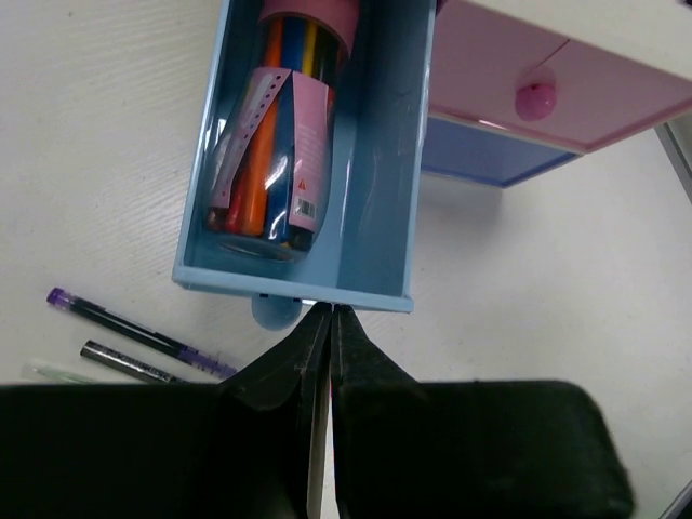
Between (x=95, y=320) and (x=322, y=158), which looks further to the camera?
(x=95, y=320)

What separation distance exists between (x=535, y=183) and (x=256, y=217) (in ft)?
0.944

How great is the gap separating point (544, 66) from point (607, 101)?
0.154 ft

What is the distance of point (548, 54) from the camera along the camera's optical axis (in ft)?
0.587

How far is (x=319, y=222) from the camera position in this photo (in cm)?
16.4

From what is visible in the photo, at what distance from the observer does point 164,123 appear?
0.871ft

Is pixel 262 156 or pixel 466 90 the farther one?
pixel 466 90

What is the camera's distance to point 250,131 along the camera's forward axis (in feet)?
0.518

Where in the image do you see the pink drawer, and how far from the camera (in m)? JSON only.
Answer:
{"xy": [541, 97], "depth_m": 0.204}

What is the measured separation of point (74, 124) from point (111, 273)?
9.1cm

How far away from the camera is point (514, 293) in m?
0.337

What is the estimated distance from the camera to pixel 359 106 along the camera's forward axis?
200mm

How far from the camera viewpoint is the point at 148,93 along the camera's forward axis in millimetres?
265

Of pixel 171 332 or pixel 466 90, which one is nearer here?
pixel 466 90

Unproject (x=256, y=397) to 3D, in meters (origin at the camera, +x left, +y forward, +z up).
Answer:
(0.015, 0.069, -0.022)

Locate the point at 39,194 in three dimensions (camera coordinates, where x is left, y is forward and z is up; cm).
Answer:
(17.6, 23.8, 4.1)

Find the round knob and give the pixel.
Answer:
[276,311]

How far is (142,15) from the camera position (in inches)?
10.62

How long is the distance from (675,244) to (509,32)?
1.176 feet
